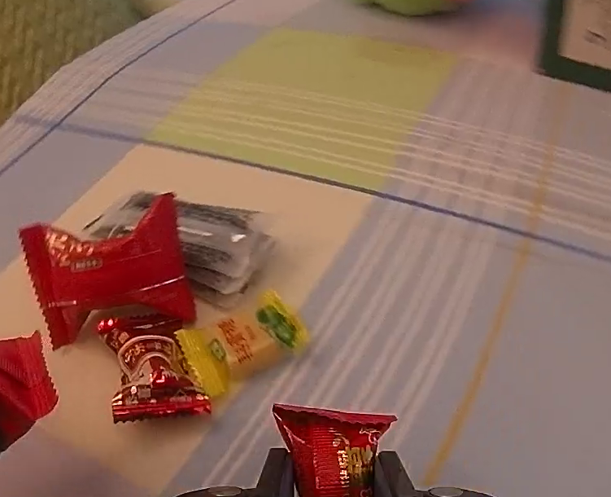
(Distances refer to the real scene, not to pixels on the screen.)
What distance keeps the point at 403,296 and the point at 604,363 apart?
0.278ft

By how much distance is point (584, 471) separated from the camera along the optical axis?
0.588ft

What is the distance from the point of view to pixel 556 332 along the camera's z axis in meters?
0.224

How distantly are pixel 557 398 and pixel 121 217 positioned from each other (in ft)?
0.638

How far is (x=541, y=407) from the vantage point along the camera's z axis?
7.87 inches

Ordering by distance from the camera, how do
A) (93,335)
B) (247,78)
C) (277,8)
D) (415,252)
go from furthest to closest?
1. (277,8)
2. (247,78)
3. (415,252)
4. (93,335)

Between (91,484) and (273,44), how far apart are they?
0.343 m

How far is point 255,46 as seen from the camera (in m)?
0.437

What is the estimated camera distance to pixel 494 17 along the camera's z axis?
465 mm

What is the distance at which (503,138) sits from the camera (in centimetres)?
32.6

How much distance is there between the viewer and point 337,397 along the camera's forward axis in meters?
0.211

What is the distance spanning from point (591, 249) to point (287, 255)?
137 millimetres

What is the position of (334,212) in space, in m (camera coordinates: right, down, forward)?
(0.014, -0.017, 0.286)

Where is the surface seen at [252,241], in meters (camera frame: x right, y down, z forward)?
(-0.021, -0.003, 0.247)

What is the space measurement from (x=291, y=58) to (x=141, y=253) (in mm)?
240

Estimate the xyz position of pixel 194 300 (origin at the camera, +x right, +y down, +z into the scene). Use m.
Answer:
(-0.044, 0.020, 0.241)

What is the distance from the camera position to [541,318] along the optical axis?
230 mm

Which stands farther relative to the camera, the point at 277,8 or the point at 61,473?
the point at 277,8

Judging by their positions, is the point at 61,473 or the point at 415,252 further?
the point at 415,252

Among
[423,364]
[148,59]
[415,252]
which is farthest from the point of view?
[148,59]

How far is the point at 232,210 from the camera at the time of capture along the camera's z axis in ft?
0.860

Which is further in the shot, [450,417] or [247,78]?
[247,78]

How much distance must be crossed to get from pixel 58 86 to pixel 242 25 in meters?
0.152
